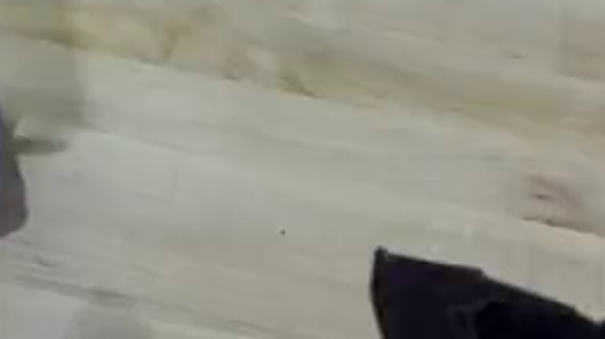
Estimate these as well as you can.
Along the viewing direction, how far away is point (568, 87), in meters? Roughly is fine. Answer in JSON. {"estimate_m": 0.51}
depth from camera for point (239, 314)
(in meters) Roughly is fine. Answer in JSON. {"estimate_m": 0.43}
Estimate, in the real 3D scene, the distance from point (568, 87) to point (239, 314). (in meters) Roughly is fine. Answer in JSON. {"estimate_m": 0.23}
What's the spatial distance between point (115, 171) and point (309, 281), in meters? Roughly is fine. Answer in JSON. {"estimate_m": 0.12}
